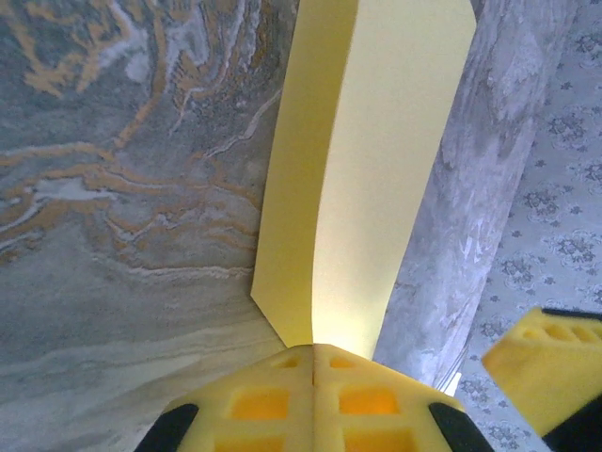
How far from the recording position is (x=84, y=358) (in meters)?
0.066

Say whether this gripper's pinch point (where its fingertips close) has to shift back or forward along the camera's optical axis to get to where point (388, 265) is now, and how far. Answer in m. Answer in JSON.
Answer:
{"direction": "forward", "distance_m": 0.053}

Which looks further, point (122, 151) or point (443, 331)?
point (443, 331)

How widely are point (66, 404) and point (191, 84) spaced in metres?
0.062

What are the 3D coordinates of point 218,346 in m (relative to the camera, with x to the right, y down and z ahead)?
(-0.022, 0.031, 0.095)

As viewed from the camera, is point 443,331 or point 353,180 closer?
point 353,180

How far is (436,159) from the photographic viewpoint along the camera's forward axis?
0.191 m

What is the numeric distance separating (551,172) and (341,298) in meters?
0.588

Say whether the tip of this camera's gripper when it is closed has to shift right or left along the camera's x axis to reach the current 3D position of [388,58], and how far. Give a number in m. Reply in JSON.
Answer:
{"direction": "right", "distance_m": 0.021}

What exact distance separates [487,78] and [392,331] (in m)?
0.165

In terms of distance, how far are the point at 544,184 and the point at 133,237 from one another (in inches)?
25.53

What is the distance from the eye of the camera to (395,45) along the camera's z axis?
0.098m

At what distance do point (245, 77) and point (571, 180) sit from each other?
0.630 metres

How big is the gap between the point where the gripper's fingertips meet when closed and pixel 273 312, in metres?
0.018

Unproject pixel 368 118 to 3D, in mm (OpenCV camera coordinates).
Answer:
(16, -28, 96)

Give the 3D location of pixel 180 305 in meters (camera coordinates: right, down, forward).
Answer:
(-0.027, 0.017, 0.080)

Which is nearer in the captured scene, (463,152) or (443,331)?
(463,152)

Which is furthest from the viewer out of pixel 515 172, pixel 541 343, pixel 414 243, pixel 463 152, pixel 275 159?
pixel 515 172

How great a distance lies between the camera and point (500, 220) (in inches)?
18.68

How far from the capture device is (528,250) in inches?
23.26

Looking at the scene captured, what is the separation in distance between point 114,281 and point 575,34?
0.694m

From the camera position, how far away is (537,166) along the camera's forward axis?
572 mm

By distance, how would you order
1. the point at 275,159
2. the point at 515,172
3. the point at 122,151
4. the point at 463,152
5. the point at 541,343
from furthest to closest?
the point at 515,172
the point at 463,152
the point at 541,343
the point at 275,159
the point at 122,151

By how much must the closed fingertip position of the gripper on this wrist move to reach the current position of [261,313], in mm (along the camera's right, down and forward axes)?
(-14, -10, 13)

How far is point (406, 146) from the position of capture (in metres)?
0.125

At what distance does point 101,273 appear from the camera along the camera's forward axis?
2.50 inches

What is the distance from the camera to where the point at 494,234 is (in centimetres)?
45.4
